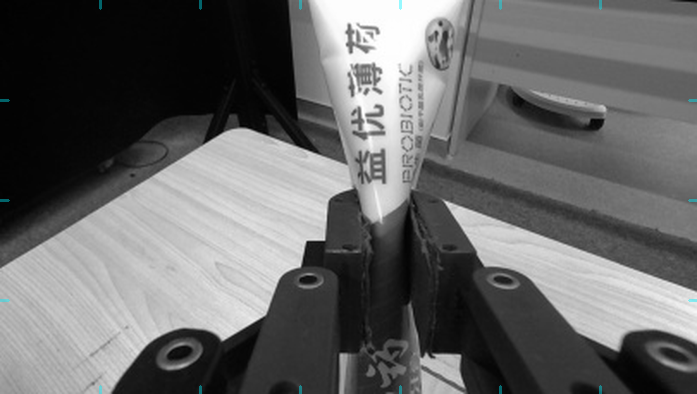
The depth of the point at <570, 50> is 106 centimetres.
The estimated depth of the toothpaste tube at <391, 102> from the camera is 9 centimetres.
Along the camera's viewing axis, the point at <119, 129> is 139 centimetres out.
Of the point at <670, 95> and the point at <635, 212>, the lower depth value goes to the point at <670, 95>.
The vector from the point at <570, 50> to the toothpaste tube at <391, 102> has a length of 122 centimetres.
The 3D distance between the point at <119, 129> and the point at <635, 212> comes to 182 centimetres.
